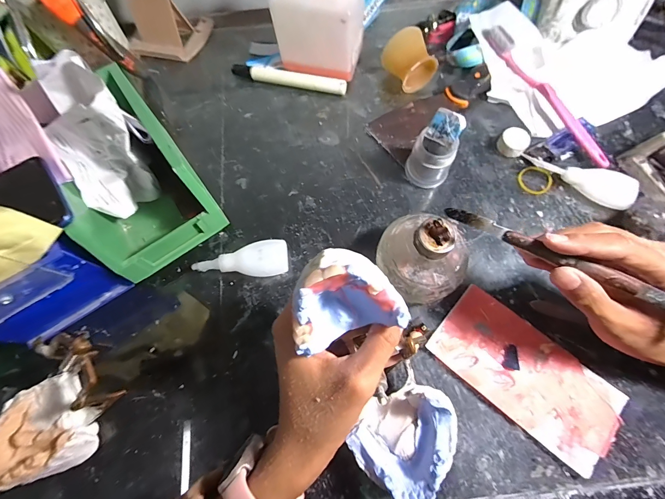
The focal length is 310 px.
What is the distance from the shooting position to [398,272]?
0.258 meters

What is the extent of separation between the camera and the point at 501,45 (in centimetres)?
35.0

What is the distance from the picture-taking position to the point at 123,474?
25.1 centimetres

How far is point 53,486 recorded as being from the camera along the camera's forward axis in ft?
0.822

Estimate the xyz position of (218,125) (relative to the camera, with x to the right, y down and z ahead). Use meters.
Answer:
(-0.137, -0.149, 0.377)

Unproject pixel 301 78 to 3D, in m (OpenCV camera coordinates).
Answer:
(-0.038, -0.209, 0.384)

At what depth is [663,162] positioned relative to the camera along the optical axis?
318 millimetres

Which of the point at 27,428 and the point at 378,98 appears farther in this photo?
the point at 378,98

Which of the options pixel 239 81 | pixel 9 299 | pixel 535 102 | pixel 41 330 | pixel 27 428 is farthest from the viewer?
pixel 239 81

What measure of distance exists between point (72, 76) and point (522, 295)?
1.362 ft

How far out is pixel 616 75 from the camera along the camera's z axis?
1.180 feet

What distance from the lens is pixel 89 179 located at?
0.948 ft

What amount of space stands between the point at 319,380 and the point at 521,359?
0.617 feet

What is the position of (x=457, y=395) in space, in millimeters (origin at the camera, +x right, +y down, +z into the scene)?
(105, 123, 265)

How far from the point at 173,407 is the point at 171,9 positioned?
0.450 meters

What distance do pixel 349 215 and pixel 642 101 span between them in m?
0.340

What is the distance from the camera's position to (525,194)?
1.072ft

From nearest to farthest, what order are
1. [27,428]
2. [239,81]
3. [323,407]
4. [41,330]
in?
[323,407] < [27,428] < [41,330] < [239,81]

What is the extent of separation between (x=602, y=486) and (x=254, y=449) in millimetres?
261

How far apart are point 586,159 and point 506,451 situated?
0.297m

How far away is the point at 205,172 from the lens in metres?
0.353

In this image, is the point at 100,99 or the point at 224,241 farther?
the point at 224,241

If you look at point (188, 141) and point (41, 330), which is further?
point (188, 141)
